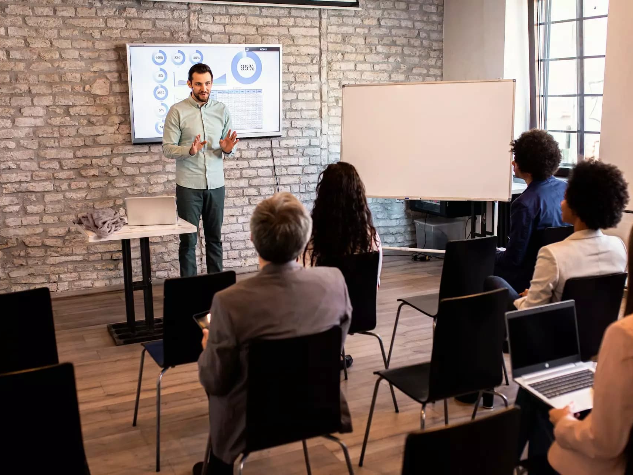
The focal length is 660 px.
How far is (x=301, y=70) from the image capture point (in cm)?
621

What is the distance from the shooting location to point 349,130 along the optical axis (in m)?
5.85

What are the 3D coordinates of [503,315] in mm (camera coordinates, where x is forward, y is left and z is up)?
(2472, -701, -290)

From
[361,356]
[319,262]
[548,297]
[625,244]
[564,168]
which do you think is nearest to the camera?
[548,297]

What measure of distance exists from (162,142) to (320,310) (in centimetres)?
386

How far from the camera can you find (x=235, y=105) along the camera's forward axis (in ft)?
19.4

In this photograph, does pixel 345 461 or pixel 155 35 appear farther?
pixel 155 35

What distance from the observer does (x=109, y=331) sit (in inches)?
181

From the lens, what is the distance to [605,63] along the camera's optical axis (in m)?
5.06

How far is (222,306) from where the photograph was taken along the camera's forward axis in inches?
74.9

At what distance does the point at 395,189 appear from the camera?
5763 millimetres

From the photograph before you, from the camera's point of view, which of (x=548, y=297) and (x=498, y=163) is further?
(x=498, y=163)

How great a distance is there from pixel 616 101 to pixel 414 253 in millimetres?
2451

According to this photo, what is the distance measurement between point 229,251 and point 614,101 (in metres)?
3.47

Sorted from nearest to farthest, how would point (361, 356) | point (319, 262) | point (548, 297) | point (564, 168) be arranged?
point (548, 297), point (319, 262), point (361, 356), point (564, 168)

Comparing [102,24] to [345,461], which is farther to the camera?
[102,24]

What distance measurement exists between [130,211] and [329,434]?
8.17 feet

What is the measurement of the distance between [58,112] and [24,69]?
400mm

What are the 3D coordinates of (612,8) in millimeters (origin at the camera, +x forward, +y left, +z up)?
(4950, -2223, 1720)

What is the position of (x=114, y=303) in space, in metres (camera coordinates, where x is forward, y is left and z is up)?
(5.30, 1.61, -0.53)

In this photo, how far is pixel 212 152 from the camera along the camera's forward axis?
501 cm

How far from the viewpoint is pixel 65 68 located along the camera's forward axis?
5.31 meters

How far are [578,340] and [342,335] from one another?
0.78m
